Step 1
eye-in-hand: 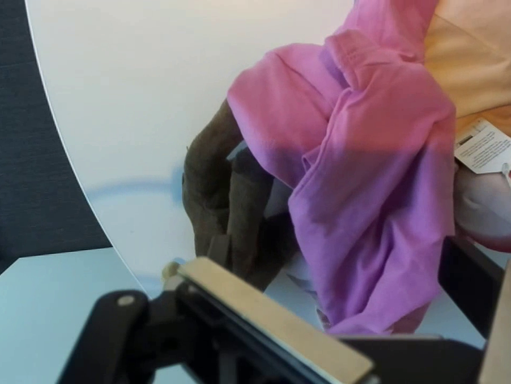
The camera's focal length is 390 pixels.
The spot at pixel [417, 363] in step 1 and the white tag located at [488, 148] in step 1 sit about 22.7 cm from each other.
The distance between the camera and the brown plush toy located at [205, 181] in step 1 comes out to 27.1 cm.
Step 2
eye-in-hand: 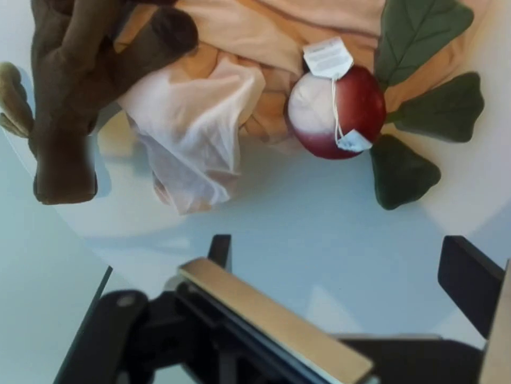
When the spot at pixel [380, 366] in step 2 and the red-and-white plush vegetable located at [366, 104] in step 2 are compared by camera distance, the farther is the red-and-white plush vegetable located at [366, 104] in step 2.
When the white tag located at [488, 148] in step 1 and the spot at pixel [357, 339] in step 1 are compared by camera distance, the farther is the white tag located at [488, 148] in step 1.
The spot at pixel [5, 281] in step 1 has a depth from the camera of 136.7 cm.
